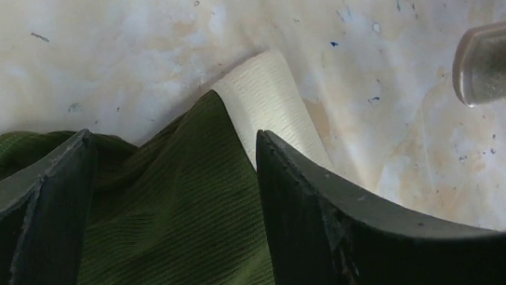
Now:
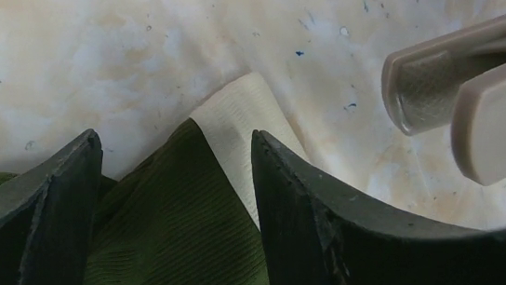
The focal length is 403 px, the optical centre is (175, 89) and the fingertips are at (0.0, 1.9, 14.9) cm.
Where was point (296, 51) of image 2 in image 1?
[331, 41]
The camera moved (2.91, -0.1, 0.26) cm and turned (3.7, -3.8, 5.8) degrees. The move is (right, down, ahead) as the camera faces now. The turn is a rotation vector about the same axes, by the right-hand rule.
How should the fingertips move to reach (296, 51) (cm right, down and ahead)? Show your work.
Match in image 1: (331, 41)
Lens distortion: small
Without the rotation = (331, 41) rotated by (-3.7, 3.8, -5.8) degrees = (357, 49)
Disparity in x = 357 - 296 = 61 px
Pixels from centre = 357 - 175 = 182 px
Depth = (focal length · move right - pixels from centre · move ahead) / disparity = (403 · 2.91 - 182 · 0.26) / 61 = (1172.73 - 47.32) / 61 = 1125.41 / 61 = 18.4 cm
Right of the camera = (x - centre x) · depth / focal length = (296 - 175) · 18.4 / 403 = 5.5 cm
Down from the camera = (y - centre y) · depth / focal length = (51 - 89) · 18.4 / 403 = -1.7 cm
From the fingertips = (right, down, depth) - fingertips = (5.5, -1.7, 18.4) - (0.0, 1.9, 14.9) = (5.5, -3.6, 3.5) cm
Between the fingers? no
